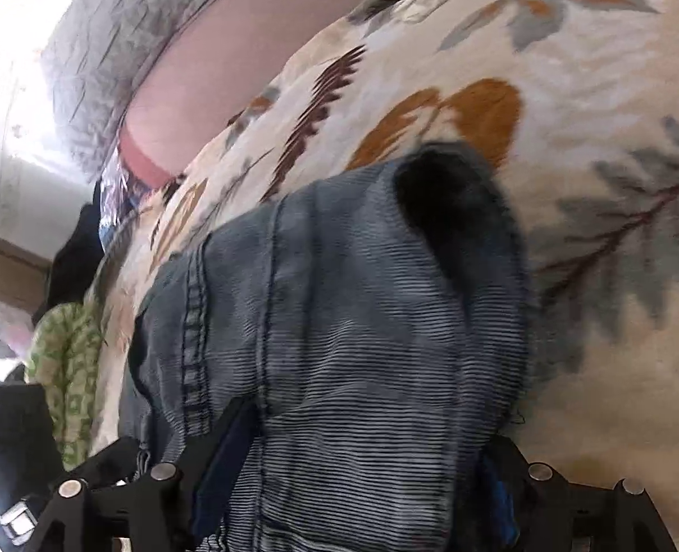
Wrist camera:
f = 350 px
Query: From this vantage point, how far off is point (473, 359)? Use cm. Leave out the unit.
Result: 8.4
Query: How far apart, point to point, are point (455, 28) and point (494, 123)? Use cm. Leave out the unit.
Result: 12.5
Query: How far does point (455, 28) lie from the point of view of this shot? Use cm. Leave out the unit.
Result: 19.9
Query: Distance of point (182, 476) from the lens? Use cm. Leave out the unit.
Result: 6.9
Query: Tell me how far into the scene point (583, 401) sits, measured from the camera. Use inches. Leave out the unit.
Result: 3.1
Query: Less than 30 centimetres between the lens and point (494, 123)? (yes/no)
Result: yes
